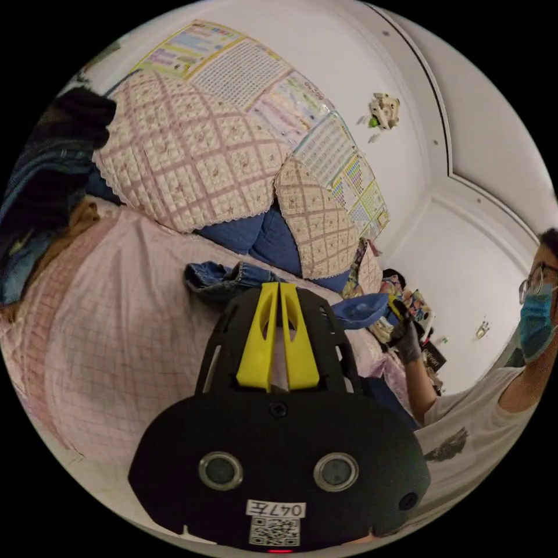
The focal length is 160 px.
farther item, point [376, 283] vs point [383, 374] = point [376, 283]
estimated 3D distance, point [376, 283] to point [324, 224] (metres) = 2.17
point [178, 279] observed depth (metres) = 0.58
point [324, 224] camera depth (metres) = 1.60
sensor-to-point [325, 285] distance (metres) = 2.00
